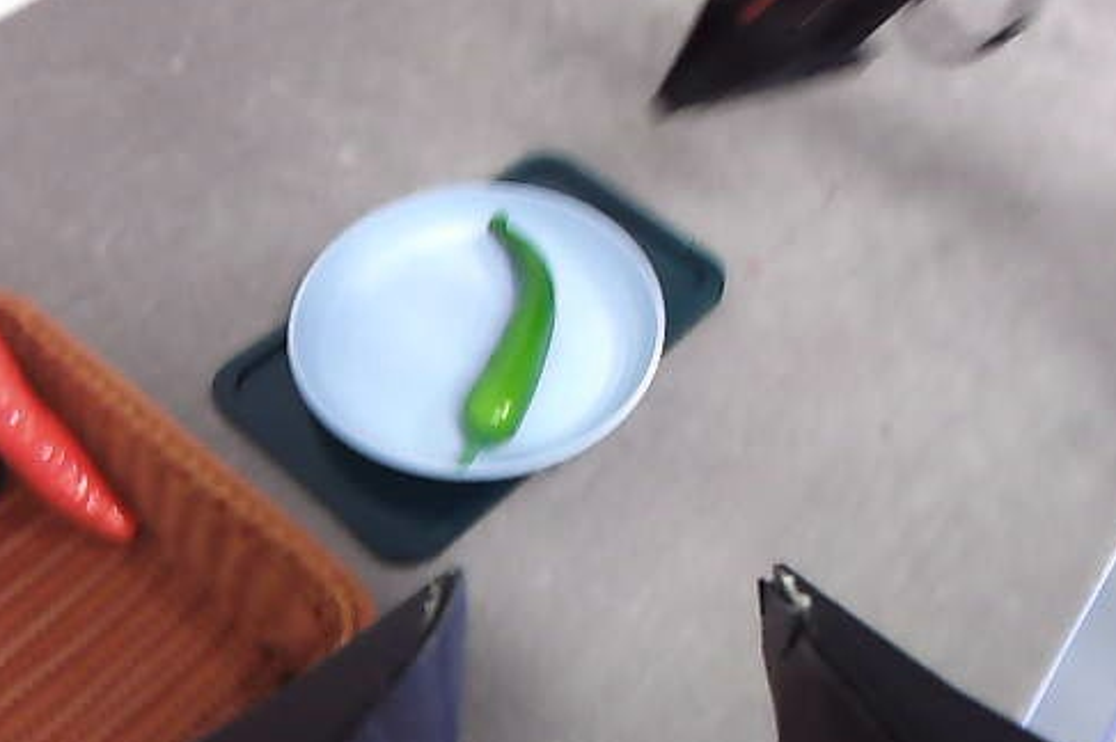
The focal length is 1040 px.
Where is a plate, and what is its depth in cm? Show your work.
Position in the image: (404, 305)
Endpoints: (289, 332), (663, 332)
Size in pixels = 663 − 289 = 374 px
Actual size ≈ 20.5 cm
Depth = focal length × actual size / size in pixels = 1040 × 20.5 / 374 = 57.0 cm
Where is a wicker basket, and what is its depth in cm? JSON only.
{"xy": [46, 660], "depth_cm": 46.2}
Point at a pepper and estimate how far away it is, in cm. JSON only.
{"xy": [500, 397], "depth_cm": 54.7}
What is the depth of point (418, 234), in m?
0.62
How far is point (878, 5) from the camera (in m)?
0.44
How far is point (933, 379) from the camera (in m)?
0.59
